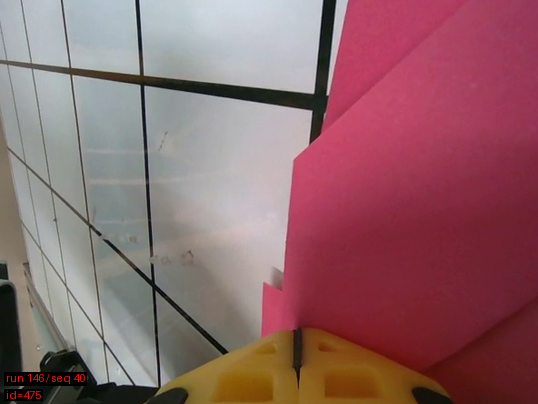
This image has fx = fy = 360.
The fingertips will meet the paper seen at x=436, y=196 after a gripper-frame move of 2.4cm right, 4.7cm up and 0.8cm back.
